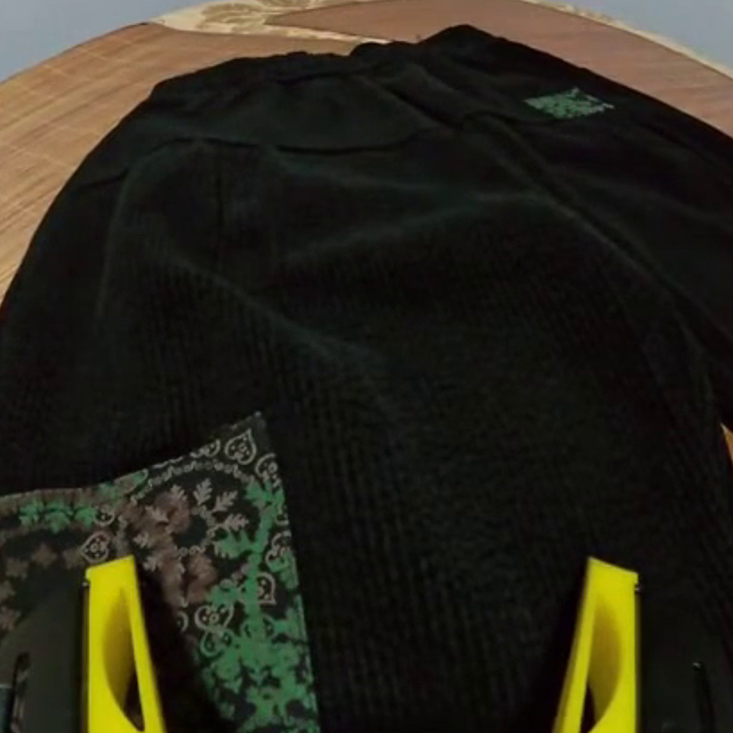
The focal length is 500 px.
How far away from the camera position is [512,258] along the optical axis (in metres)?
0.315

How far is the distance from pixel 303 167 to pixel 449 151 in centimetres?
12.0

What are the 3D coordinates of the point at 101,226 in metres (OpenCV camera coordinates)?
(-0.194, -0.118, 0.358)

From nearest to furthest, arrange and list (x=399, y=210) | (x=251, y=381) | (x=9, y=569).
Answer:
(x=9, y=569), (x=251, y=381), (x=399, y=210)

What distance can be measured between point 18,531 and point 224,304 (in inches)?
6.44

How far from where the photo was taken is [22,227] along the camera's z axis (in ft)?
1.402

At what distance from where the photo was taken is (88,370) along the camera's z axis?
26.4 cm

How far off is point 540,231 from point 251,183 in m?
0.209

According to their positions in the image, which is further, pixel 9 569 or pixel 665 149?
pixel 665 149

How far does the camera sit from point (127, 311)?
0.951ft

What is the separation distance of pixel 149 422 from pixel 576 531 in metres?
0.205

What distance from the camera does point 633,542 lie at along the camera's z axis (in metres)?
0.201

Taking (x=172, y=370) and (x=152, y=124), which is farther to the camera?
(x=152, y=124)

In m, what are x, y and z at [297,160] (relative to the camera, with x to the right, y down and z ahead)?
(-0.054, -0.172, 0.412)

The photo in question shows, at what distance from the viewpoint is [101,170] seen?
1.408 feet

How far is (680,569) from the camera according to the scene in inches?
7.71

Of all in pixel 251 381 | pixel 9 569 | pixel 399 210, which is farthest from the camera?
pixel 399 210

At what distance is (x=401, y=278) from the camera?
31.0cm

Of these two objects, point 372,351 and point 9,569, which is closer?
point 9,569

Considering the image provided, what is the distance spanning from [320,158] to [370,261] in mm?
150

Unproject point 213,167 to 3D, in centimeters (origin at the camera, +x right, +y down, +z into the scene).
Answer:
(-11.7, -16.5, 39.4)

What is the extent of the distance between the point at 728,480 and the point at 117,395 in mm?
328

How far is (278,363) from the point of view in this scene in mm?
258
